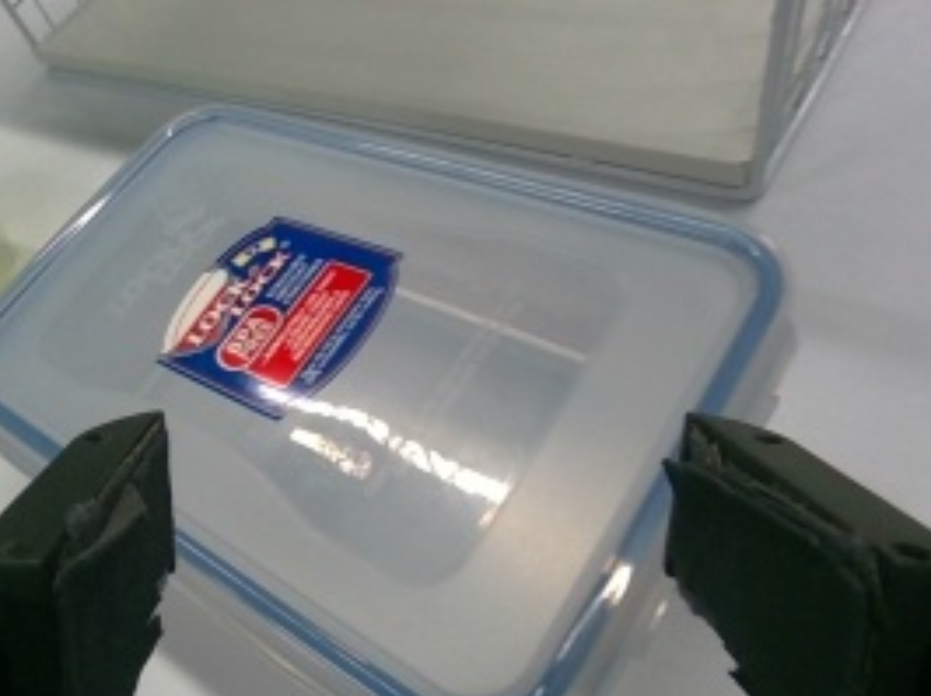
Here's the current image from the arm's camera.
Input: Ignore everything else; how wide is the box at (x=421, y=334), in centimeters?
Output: 12.1 cm
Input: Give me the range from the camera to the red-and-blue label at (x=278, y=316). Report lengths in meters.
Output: 0.181 m
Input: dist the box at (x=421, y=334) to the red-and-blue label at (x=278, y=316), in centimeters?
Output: 3.7 cm
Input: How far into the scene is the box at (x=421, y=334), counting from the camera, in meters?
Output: 0.166 m
